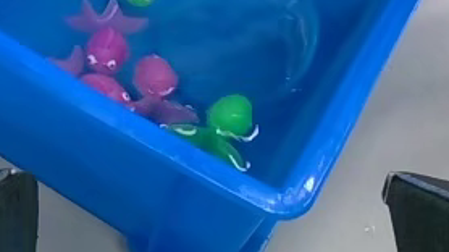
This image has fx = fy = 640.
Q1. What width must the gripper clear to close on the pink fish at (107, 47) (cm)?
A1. ~1.8 centimetres.

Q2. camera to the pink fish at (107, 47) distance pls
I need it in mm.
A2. ~273 millimetres.

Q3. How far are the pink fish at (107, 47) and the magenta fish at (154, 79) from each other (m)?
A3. ~0.026 metres.

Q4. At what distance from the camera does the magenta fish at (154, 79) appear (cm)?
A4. ~26.7 centimetres.

